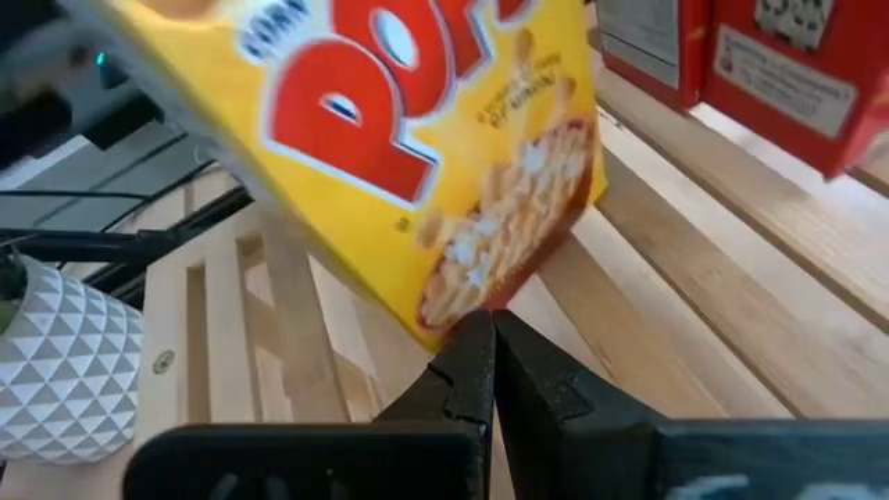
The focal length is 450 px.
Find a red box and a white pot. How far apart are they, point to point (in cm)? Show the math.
Red box: pixel (798, 74), depth ≈ 10.0 cm
White pot: pixel (72, 338), depth ≈ 31.4 cm
Gap across the image ≈ 36.0 cm
Depth gap = 31.4 - 10.0 = 21.4 cm
Total distance = √(gap across the image² + depth gap²) = √(36.0² + 21.4²) = 41.9 cm
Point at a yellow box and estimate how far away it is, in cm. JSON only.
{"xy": [399, 110], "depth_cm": 8.0}
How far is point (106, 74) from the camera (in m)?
0.670
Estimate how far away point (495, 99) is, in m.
0.091
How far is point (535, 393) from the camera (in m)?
0.068
